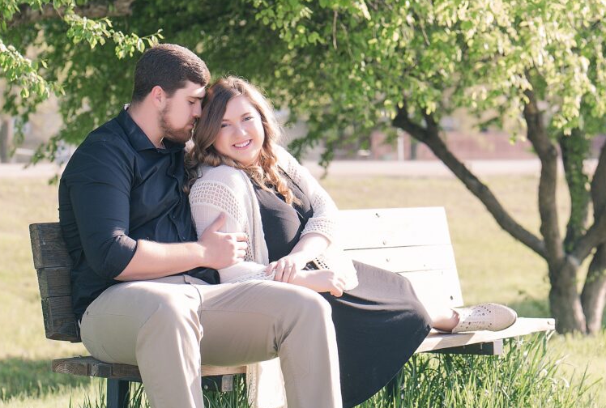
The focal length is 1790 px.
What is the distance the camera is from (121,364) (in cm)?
648

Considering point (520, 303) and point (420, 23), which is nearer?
point (420, 23)

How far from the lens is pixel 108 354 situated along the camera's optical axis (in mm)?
6437

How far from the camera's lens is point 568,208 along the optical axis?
37.7 m

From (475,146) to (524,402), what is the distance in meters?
59.8

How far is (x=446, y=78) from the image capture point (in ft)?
41.1

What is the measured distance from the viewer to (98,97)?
14039mm

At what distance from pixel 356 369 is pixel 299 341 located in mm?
946

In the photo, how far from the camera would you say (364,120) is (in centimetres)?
1387

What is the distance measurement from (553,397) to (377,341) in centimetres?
215

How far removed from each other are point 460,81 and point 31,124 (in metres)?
35.4

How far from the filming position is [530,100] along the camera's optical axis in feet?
46.7

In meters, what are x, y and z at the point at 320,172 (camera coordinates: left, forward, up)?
(-0.39, 39.74, 0.71)

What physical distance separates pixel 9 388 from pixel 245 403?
7.29 m

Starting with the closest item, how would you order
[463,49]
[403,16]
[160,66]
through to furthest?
1. [160,66]
2. [403,16]
3. [463,49]

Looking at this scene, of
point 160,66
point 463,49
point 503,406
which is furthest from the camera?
point 463,49

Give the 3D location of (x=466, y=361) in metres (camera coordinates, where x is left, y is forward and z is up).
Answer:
(-0.82, 8.98, -0.79)

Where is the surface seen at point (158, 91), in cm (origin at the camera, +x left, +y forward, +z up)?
(57, 710, 45)

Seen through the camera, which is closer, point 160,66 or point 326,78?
point 160,66

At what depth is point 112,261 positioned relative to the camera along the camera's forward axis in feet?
20.7

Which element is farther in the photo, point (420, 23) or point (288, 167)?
point (420, 23)

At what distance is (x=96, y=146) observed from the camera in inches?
264

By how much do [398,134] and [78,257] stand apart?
1043cm
